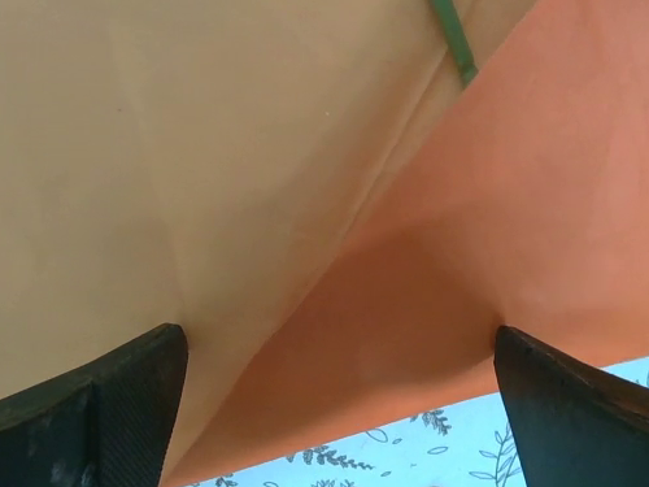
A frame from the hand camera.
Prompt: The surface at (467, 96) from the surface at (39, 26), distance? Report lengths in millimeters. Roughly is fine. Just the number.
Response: 112

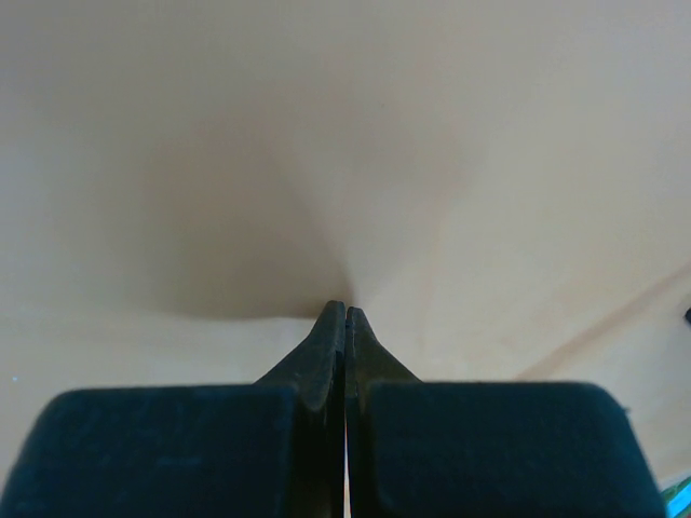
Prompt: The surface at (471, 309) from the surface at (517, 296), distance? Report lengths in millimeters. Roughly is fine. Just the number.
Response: 25

